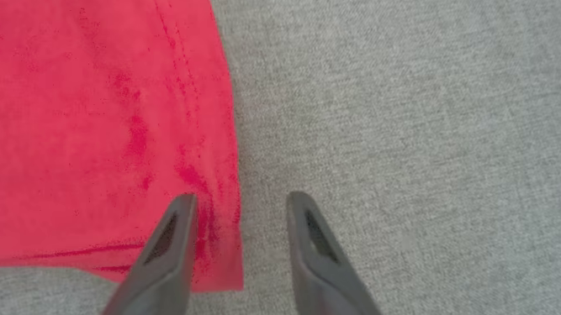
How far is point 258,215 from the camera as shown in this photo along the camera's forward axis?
0.441 feet

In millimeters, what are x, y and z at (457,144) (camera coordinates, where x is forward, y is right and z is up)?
(143, 59, 4)

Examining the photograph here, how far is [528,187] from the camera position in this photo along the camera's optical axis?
0.462 ft

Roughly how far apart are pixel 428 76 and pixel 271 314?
9.7cm

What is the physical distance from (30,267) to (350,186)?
111 mm

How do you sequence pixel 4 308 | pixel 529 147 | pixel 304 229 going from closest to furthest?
1. pixel 304 229
2. pixel 4 308
3. pixel 529 147

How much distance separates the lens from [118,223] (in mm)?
136

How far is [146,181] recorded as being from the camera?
0.459 ft

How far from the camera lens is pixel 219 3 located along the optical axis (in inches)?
6.13

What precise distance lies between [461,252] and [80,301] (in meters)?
0.125

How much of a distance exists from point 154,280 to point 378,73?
0.106 metres

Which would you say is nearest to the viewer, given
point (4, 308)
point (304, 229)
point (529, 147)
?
point (304, 229)

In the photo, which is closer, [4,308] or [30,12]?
[4,308]

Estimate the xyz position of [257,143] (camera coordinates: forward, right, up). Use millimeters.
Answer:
(140, -8, 5)

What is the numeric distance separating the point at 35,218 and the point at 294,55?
10.7cm

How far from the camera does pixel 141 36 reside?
152 mm

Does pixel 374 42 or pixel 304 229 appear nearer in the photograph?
pixel 304 229

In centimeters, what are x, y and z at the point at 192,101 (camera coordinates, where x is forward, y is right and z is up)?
(14.5, -3.1, 2.0)

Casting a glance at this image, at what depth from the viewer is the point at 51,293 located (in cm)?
12.7

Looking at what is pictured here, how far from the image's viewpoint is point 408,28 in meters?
0.155

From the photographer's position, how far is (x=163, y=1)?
15.6cm

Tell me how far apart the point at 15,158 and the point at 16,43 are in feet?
0.143

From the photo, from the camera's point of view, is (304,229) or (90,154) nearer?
(304,229)
